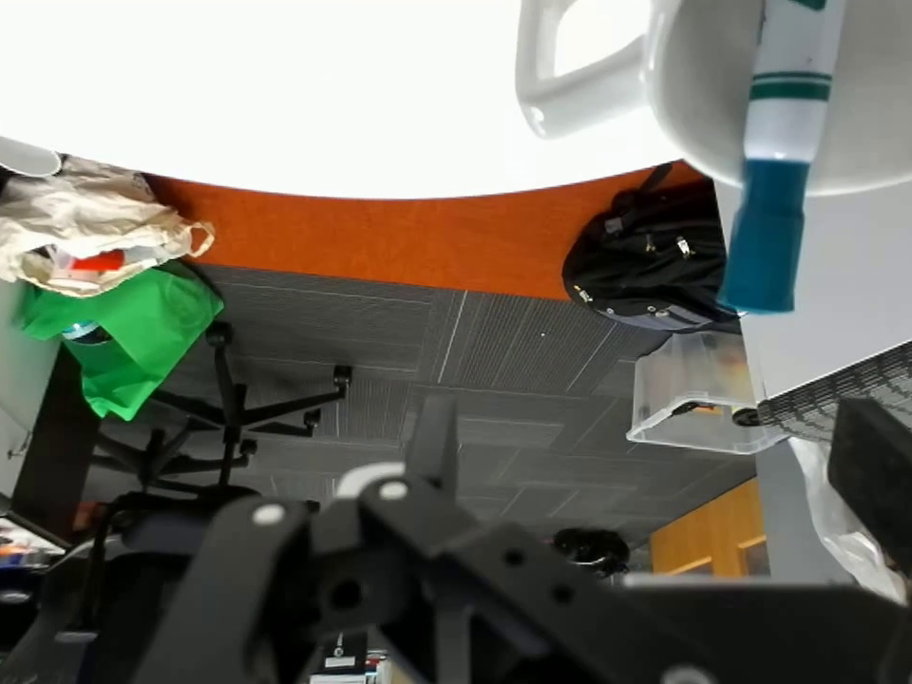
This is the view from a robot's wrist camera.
Q1. Length of the teal cap at 766,241? (in m)
A1. 0.034 meters

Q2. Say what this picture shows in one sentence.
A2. It shows an upside-down view of an office-like room from a gripper's camera, with a white mug and a teal-capped marker near a white table.

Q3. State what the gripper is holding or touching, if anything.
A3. Nothing that can be seen

Q4. What's the depth to the teal cap at 766,241? (in m)
A4. 0.155 meters

Q5. To pick up the teal cap at 766,241, how wide is it across? (in m)
A5. 0.015 meters

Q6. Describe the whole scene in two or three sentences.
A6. A white mug and a white marker with a teal cap and green bands are at the upper right, by a white tabletop with a curved edge. Beyond it are an orange-brown wooden surface, a gray carpeted floor, a black backpack, a clear plastic bin, a green bag, a cream-colored bag and the wheeled base of an office chair. Dark, blurry gripper parts fill much of the bottom of the view, and the room appears upside down.

